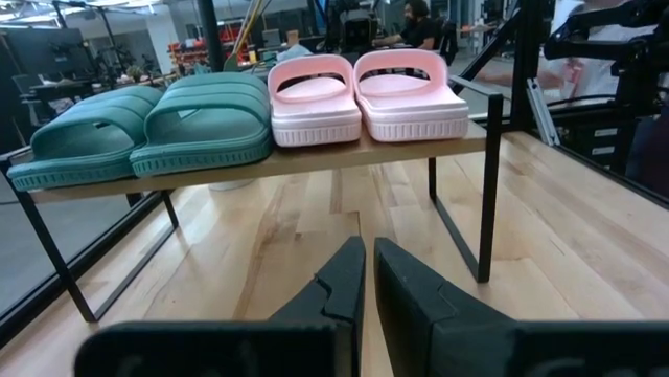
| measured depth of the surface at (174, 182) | 30 centimeters |
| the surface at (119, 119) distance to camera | 29 centimeters |
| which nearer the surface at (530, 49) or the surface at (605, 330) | The surface at (605, 330) |
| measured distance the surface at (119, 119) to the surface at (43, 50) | 422 centimeters |
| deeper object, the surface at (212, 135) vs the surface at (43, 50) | The surface at (43, 50) |
